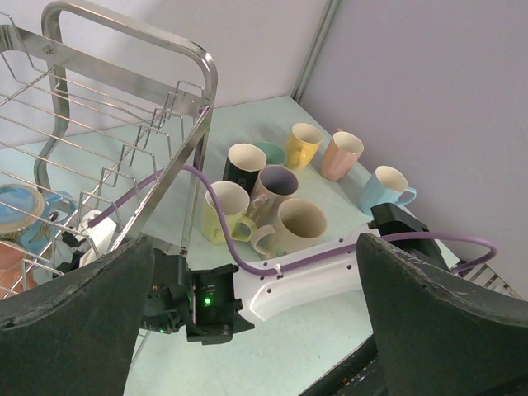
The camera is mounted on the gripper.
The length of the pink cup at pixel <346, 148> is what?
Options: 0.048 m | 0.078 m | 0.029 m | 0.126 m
0.126 m
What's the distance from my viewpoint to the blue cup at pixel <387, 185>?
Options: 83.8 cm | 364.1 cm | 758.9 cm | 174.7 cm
83.8 cm
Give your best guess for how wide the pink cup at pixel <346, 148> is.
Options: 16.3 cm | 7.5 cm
7.5 cm
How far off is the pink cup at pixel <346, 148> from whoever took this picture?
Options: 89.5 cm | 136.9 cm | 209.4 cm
89.5 cm
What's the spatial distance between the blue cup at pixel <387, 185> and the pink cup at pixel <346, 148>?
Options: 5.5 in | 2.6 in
5.5 in
